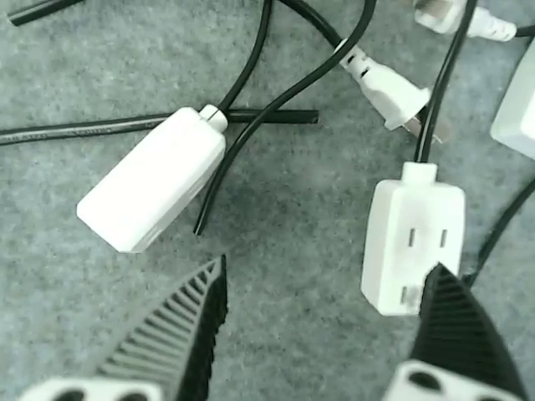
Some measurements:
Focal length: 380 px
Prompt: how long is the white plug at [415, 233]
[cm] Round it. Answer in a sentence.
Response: It measures roughly 5 centimeters.

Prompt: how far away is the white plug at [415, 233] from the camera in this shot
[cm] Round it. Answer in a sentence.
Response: That's 13 centimeters.

